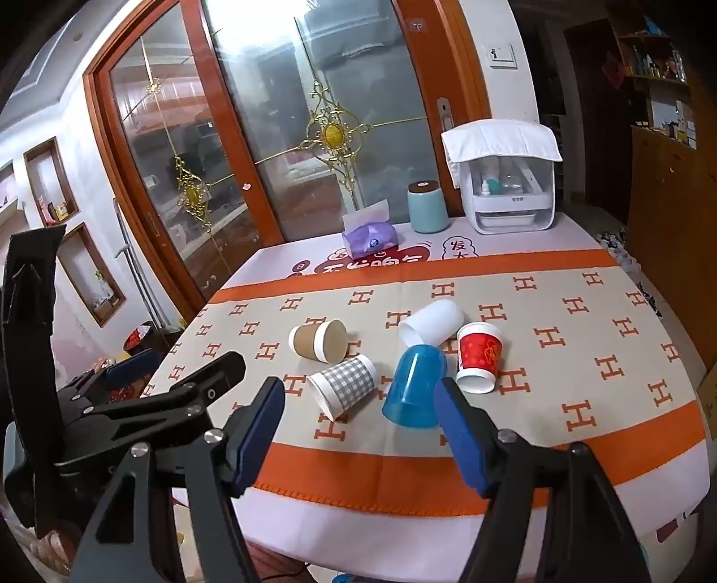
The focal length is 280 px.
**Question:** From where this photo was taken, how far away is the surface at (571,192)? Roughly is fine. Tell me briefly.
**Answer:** In this image, the depth of the surface at (571,192) is roughly 232 cm.

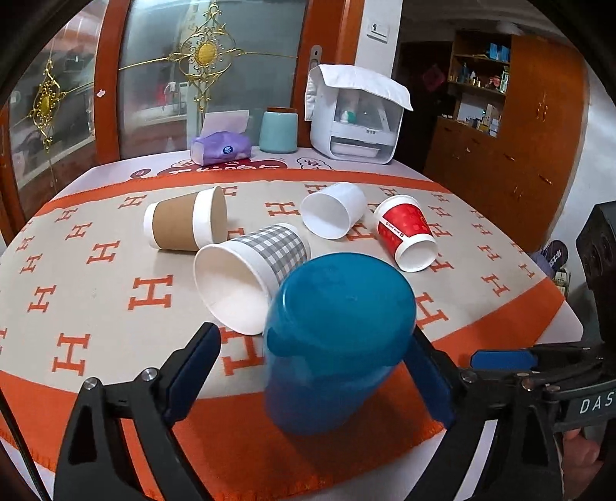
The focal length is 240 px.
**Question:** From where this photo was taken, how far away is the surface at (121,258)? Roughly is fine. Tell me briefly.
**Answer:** In this image, the depth of the surface at (121,258) is roughly 22 cm.

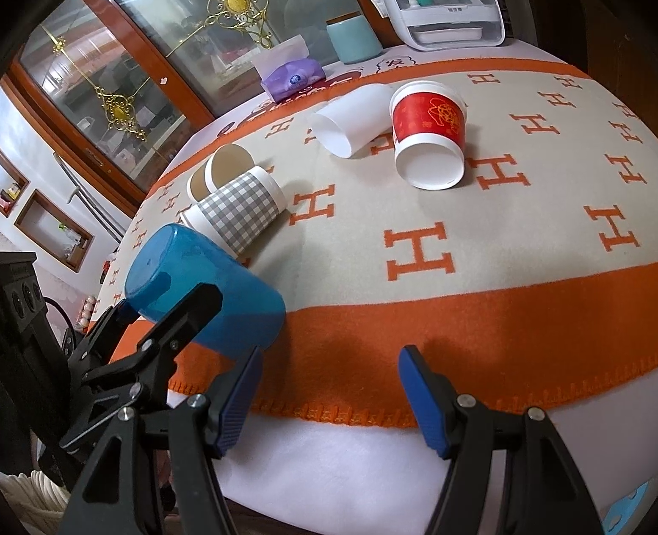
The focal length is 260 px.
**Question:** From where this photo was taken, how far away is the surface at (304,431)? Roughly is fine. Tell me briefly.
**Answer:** In this image, the depth of the surface at (304,431) is roughly 14 cm.

